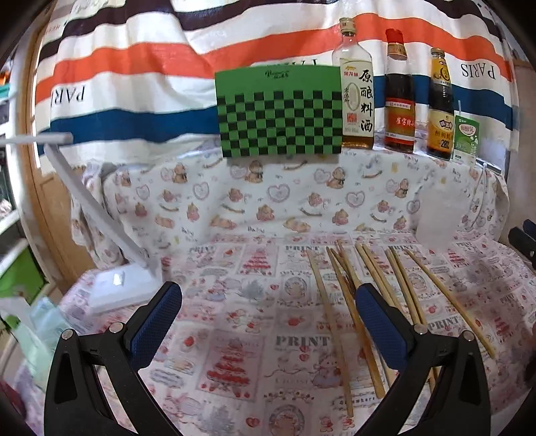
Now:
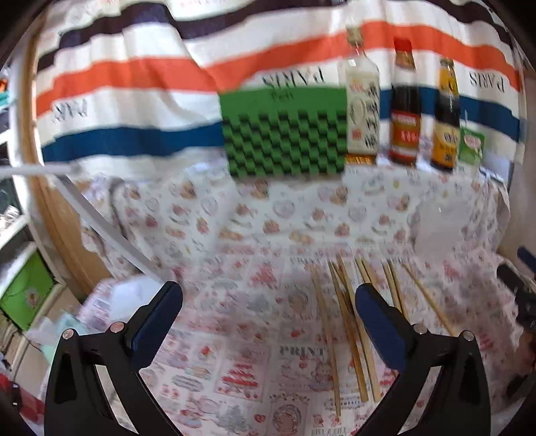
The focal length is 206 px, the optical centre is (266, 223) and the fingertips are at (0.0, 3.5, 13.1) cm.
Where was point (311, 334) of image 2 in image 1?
[312, 321]
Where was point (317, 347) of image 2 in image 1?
[319, 336]
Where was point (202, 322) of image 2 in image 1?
[187, 311]
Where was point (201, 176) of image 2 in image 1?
[194, 159]
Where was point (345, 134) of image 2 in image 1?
[340, 116]
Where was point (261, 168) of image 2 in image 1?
[255, 147]
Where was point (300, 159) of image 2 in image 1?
[296, 138]
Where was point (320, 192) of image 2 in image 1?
[316, 175]
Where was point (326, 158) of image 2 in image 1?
[322, 137]
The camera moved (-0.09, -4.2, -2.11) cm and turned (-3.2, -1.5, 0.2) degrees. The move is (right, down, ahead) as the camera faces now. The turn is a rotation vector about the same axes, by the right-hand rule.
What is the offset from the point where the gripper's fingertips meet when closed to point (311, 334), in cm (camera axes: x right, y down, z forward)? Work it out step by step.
Same point in image 1: (312, 321)
Lens distortion: too large to triangulate
Depth by eye ~ 22.3 cm
Right of the camera ~ 5.5 cm
Down from the camera ~ 13.5 cm
From the fingertips = (right, down, depth) - fingertips = (5.5, 13.5, 22.3) - (0.0, 3.5, 13.1) = (5.5, 10.0, 9.2) cm
If I closed now, would that point be between the fingertips? no
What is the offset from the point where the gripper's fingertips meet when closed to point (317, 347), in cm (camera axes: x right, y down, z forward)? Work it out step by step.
Same point in image 1: (319, 336)
Lens distortion: too large to triangulate
Depth by eye ~ 20.6 cm
Right of the camera ~ 5.9 cm
Down from the camera ~ 14.5 cm
From the fingertips = (right, down, depth) - fingertips = (5.9, 14.5, 20.6) - (0.0, 3.5, 13.1) = (5.9, 11.0, 7.5) cm
If I closed now, would that point be between the fingertips? no
